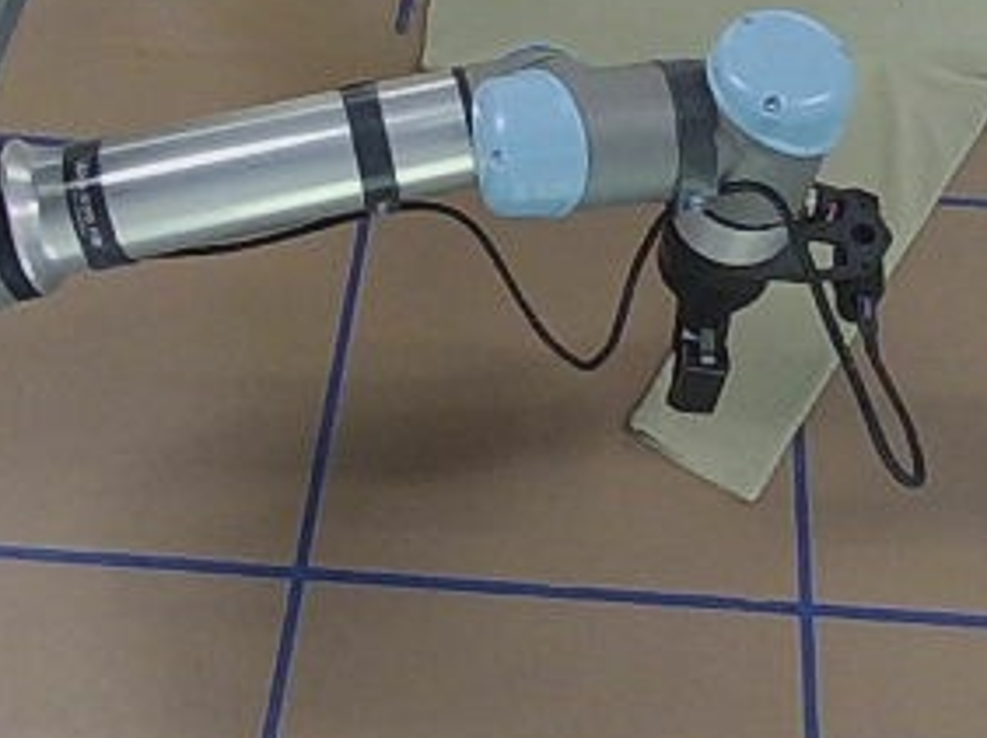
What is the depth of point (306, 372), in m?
1.121
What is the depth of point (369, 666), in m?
0.979
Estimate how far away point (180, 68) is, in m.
1.318
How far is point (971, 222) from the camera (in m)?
1.217
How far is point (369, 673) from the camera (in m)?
0.976
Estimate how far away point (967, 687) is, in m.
0.971
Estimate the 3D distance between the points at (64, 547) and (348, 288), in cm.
31.6
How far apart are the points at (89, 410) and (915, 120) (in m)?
0.817
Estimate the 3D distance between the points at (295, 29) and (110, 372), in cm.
41.7
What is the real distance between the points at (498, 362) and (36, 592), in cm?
41.0
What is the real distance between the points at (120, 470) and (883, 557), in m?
0.624
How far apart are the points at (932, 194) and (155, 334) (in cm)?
72.9
